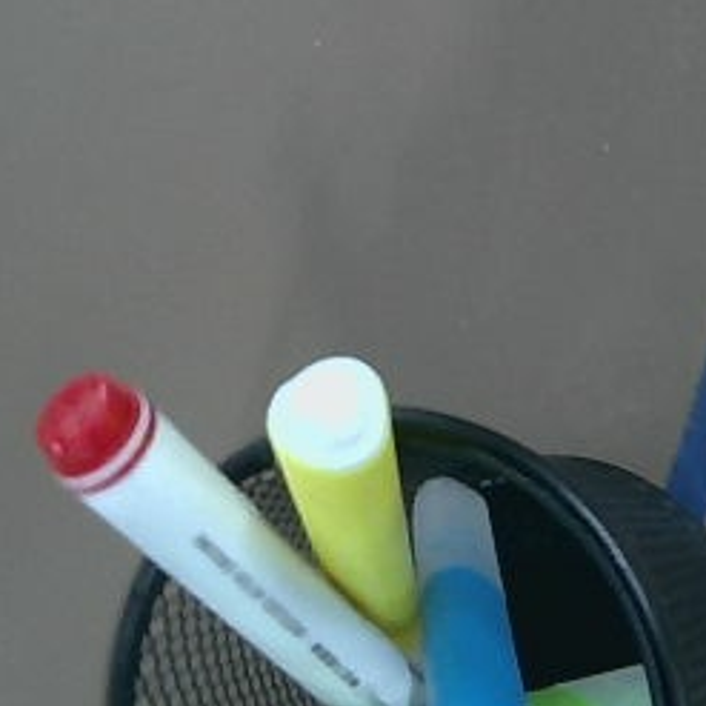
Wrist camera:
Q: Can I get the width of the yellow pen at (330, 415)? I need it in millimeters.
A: About 14 mm
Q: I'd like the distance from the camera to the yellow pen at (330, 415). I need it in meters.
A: About 0.175 m
